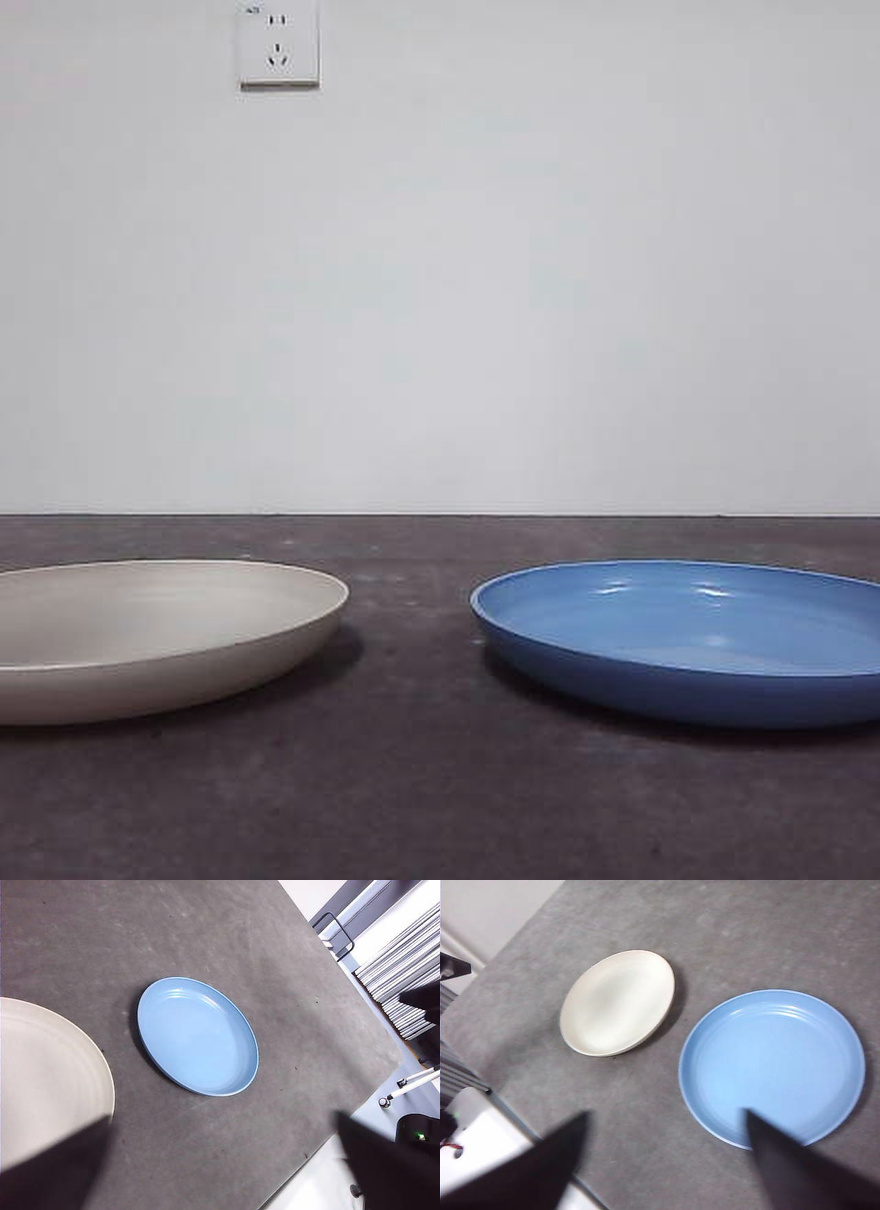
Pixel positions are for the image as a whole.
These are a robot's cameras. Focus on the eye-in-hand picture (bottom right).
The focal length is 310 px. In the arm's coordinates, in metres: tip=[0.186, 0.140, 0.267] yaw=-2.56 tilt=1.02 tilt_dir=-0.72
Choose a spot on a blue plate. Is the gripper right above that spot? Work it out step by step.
Blue plate: at (772, 1064)
Spot straight below the gripper: (763, 1201)
Offset right in the picture: about 0.037 m
Offset up in the picture: about 0.141 m
Picture right, in the arm's axes = (cos(yaw), sin(yaw)) = (cos(-2.56), sin(-2.56)) = (-0.836, -0.549)
Picture up, in the arm's axes = (-sin(yaw), cos(yaw)) = (0.549, -0.836)
Move = offset right * picture right + offset up * picture up = 0.037 * (-0.836, -0.549) + 0.141 * (0.549, -0.836) = (0.046, -0.138) m
Goal = tip + move = (0.186, 0.140) + (0.046, -0.138) = (0.232, 0.002) m
Length of the move = sqrt(0.046^2 + (-0.138)^2) = 0.145 m
Lined up (within 0.02 m)? 0.145 >= 0.02, so no
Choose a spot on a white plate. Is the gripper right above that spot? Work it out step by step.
White plate: at (618, 1002)
Spot straight below the gripper: (763, 1201)
Offset right in the picture: about -0.178 m
Offset up in the picture: about 0.301 m
Picture right, in the arm's axes = (cos(yaw), sin(yaw)) = (cos(-2.56), sin(-2.56)) = (-0.836, -0.549)
Picture up, in the arm's axes = (-sin(yaw), cos(yaw)) = (0.549, -0.836)
Move = offset right * picture right + offset up * picture up = -0.178 * (-0.836, -0.549) + 0.301 * (0.549, -0.836) = (0.314, -0.154) m
Goal = tip + move = (0.186, 0.140) + (0.314, -0.154) = (0.500, -0.014) m
Length of the move = sqrt(0.314^2 + (-0.154)^2) = 0.350 m
Lined up (within 0.02 m)? 0.350 >= 0.02, so no
